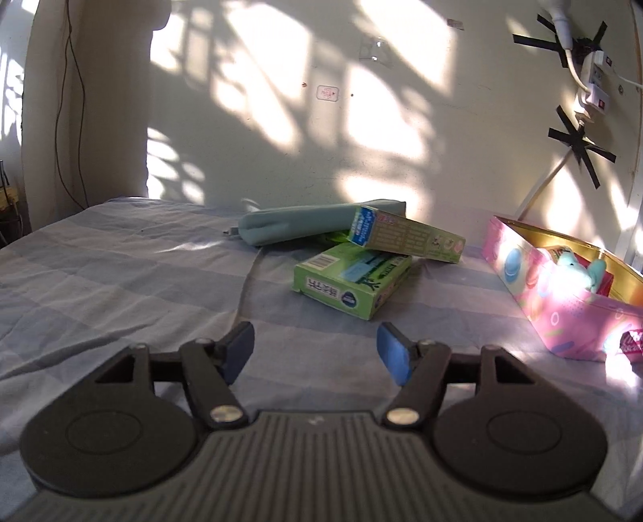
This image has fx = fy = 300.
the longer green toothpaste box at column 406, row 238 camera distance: 32.0 centimetres
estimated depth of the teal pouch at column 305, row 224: 34.7 centimetres
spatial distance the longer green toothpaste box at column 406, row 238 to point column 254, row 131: 31.2 centimetres
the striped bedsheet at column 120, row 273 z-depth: 26.7 centimetres
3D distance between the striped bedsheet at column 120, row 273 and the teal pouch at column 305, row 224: 21.6 centimetres
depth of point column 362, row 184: 48.5 centimetres
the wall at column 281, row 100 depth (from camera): 43.7 centimetres
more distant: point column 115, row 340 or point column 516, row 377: point column 115, row 340
